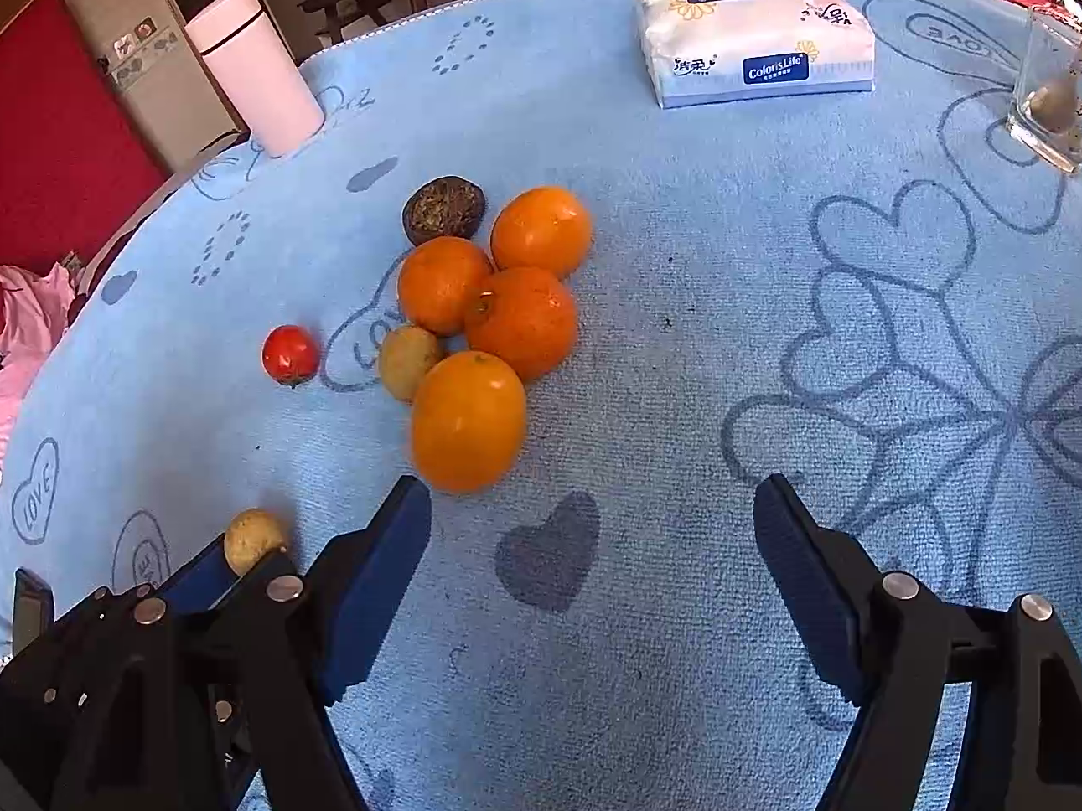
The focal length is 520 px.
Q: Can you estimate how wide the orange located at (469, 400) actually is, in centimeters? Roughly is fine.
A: About 3cm.
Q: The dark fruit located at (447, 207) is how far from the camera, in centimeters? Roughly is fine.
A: About 22cm.
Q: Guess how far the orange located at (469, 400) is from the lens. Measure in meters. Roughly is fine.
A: About 0.14m.
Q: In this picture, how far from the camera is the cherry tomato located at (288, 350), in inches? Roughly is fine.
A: About 8in.
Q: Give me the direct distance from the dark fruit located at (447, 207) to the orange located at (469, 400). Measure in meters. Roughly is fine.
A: About 0.11m.
